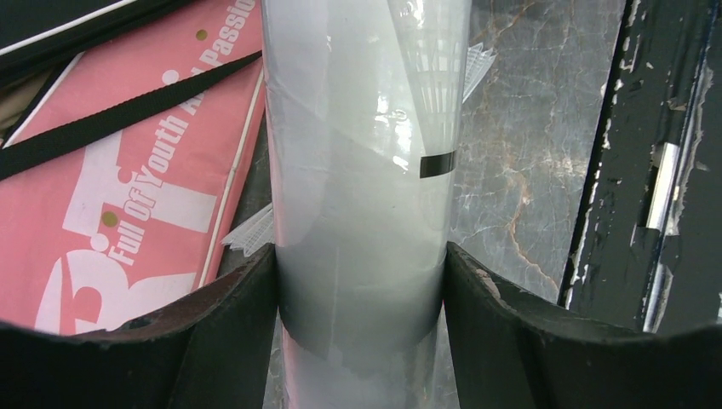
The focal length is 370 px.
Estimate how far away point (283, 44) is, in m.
0.098
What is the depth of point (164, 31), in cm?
26.2
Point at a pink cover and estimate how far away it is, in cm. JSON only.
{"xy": [118, 212], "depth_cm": 25.9}
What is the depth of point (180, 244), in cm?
26.1
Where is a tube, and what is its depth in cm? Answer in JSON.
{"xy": [364, 59], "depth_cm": 9.3}
